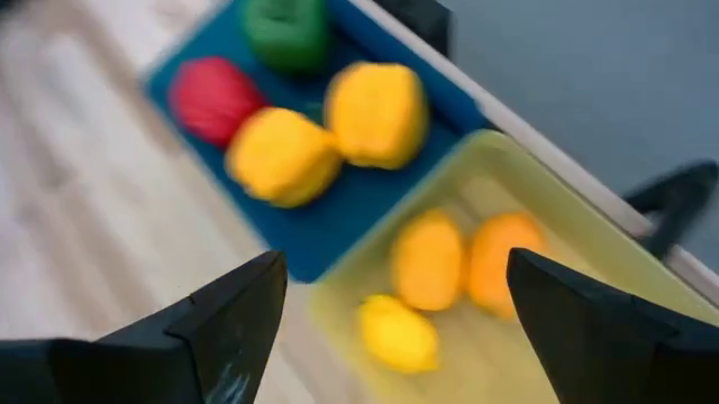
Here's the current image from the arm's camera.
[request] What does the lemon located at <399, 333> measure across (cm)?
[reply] 4.3
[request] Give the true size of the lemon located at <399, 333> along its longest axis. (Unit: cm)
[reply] 6.9
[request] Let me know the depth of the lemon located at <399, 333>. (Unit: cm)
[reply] 25.2
